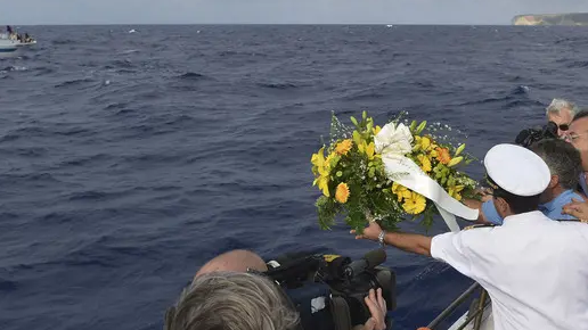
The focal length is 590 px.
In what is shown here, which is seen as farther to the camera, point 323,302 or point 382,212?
point 382,212

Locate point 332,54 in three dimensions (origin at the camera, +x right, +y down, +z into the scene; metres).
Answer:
(3.48, -10.13, 53.55)

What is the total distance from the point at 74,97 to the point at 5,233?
59.5 feet

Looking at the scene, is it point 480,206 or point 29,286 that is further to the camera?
point 29,286

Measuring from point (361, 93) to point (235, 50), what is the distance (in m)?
39.0

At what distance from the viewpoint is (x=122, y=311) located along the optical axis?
24.8 feet

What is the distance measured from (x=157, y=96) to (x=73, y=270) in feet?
62.9

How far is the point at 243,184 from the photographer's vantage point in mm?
12675

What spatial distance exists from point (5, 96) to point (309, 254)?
29.9 meters

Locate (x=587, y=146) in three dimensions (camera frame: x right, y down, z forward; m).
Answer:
(1.79, -0.11, 3.55)

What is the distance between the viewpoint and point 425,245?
301cm

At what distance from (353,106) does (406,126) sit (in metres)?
19.0

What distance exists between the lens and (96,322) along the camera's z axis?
24.1 ft

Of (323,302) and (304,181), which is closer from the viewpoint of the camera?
(323,302)

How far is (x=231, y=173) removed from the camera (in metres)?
13.6

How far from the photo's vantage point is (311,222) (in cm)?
1037

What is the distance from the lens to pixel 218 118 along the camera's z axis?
20.8m

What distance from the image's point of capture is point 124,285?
8347 millimetres

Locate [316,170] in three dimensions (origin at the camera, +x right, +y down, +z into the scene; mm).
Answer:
(122, 28, 3223)

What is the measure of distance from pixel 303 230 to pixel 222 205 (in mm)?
2109

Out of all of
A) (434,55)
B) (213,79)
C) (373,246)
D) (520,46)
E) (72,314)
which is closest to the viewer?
(72,314)

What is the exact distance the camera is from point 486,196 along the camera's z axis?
11.4ft

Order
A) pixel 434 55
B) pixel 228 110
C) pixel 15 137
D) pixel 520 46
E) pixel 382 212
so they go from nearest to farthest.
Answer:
pixel 382 212 → pixel 15 137 → pixel 228 110 → pixel 434 55 → pixel 520 46
